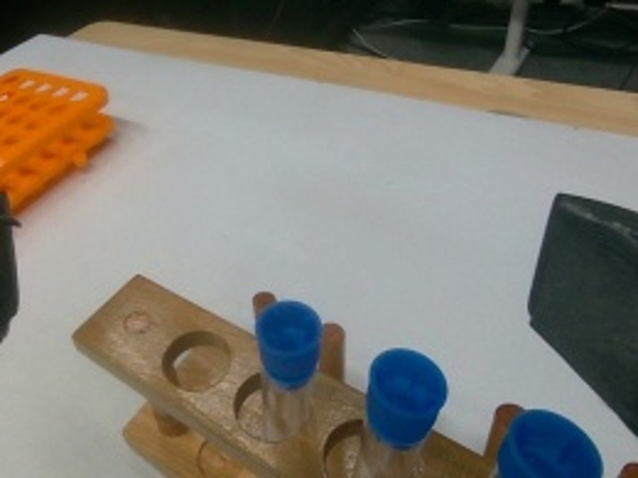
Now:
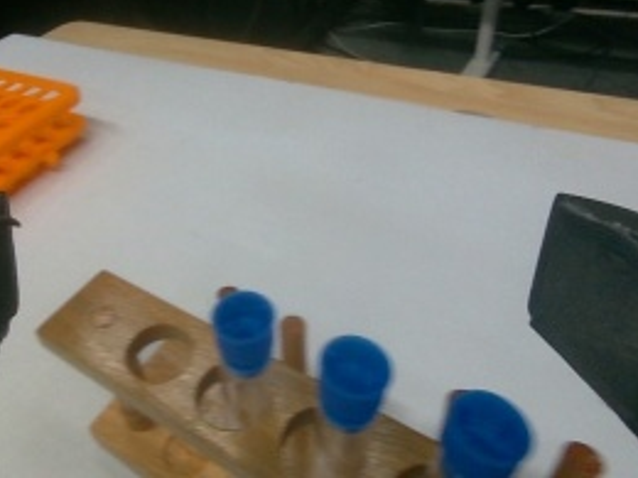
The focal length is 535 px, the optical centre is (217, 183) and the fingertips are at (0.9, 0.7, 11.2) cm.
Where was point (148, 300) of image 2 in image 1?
[184, 305]
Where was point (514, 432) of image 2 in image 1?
[578, 455]
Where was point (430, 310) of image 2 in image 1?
[467, 317]
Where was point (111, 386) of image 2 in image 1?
[147, 391]
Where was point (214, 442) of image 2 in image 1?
[255, 454]
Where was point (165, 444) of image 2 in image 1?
[199, 450]
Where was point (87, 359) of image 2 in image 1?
[123, 365]
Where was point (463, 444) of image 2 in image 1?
[521, 465]
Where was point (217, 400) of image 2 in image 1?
[256, 410]
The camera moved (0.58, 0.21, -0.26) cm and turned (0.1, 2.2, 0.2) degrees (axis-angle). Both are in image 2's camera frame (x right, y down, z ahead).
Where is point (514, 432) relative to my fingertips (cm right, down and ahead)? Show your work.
Same point in image 1: (578, 455)
Lens distortion: small
Without the rotation = (578, 455) rotated by (-0.1, -2.2, -0.2) degrees = (550, 448)
Shift in x = 550 - 514 = 36 px
Pixels from centre = 550 - 217 = 333 px
Depth = (focal length * move right - pixels from centre * move ahead) / shift = (535 * 0.58 - 333 * (-0.26)) / 36 = (310.3 - (-86.58)) / 36 = 396.88 / 36 = 11.0 cm
Right of the camera = (x - centre x) * depth / focal length = (514 - 217) * 11.0 / 535 = 6.1 cm
Down from the camera = (y - centre y) * depth / focal length = (432 - 183) * 11.0 / 535 = 5.1 cm
Offset = (right, down, depth) - fingertips = (6.1, 5.1, 11.0) - (0.9, 0.7, 11.2) = (5.2, 4.4, -0.2) cm
Between the fingers? no
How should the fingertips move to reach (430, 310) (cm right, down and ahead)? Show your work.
Same point in image 1: (467, 317)
Lens distortion: small
Without the rotation = (467, 317) rotated by (-0.1, -2.2, -0.2) degrees = (443, 315)
Shift in x = 443 - 430 = 13 px
Pixels from centre = 443 - 217 = 226 px
Depth = (focal length * move right - pixels from centre * move ahead) / shift = (535 * 0.58 - 226 * (-0.26)) / 13 = (310.3 - (-58.76)) / 13 = 369.06 / 13 = 28.4 cm
Right of the camera = (x - centre x) * depth / focal length = (430 - 217) * 28.4 / 535 = 11.3 cm
Down from the camera = (y - centre y) * depth / focal length = (310 - 183) * 28.4 / 535 = 6.7 cm
Offset = (right, down, depth) - fingertips = (11.3, 6.7, 28.4) - (0.9, 0.7, 11.2) = (10.4, 6.0, 17.2) cm
Between the fingers? no
